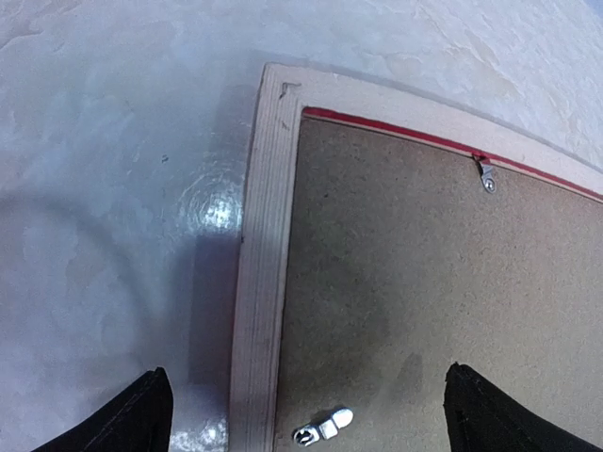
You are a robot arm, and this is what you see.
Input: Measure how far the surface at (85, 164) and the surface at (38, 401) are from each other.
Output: 10.0 cm
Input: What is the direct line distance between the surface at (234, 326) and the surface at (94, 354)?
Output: 5.6 cm
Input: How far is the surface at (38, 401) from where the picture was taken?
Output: 9.2 cm
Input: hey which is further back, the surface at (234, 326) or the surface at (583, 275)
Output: the surface at (583, 275)
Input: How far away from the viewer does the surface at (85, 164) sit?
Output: 10.6 cm
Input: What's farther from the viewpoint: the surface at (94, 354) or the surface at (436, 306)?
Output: the surface at (436, 306)
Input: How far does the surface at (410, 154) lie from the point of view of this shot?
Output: 12.9 cm
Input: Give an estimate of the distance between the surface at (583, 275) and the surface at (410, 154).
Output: 15.2 cm
